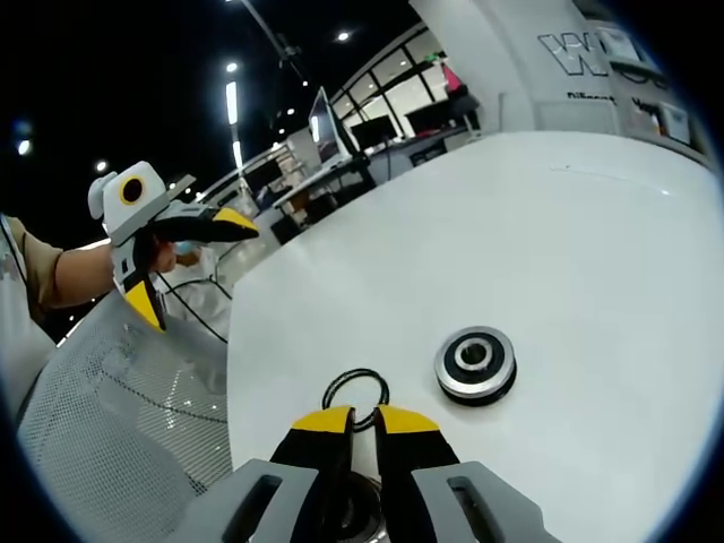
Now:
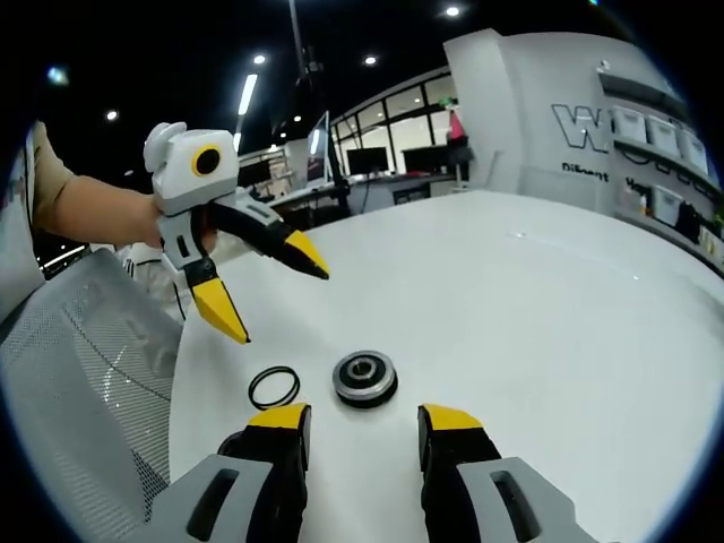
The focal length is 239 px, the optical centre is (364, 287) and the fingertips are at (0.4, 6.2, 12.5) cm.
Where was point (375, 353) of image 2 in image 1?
[483, 329]
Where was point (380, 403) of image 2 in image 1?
[501, 395]
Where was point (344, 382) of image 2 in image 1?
[452, 376]
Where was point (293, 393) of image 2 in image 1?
[383, 397]
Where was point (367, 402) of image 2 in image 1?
[486, 397]
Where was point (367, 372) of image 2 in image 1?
[481, 358]
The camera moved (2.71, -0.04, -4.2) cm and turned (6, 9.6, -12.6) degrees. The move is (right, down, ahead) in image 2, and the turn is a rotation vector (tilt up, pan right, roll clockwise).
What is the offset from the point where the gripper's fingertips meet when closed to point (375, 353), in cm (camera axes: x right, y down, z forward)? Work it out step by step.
Match in image 1: (483, 329)
Lens distortion: too large to triangulate
Depth ≈ 16.6 cm
Right of the camera = (x - centre x) · depth / focal length = (375 - 364) · 16.6 / 239 = 0.8 cm
Down from the camera = (y - centre y) · depth / focal length = (353 - 287) · 16.6 / 239 = 4.6 cm
Offset = (right, down, depth) - fingertips = (0.8, 4.6, 16.6) - (0.4, 6.2, 12.5) = (0.4, -1.6, 4.1) cm
Between the fingers? no
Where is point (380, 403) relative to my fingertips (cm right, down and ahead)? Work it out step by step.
Match in image 1: (501, 395)
Lens distortion: too large to triangulate
Depth ≈ 14.3 cm
Right of the camera ≈ 1.0 cm
Down from the camera ≈ 7.5 cm
Offset = (right, down, depth) - fingertips = (1.0, 7.5, 14.3) - (0.4, 6.2, 12.5) = (0.6, 1.3, 1.8) cm
Between the fingers? no
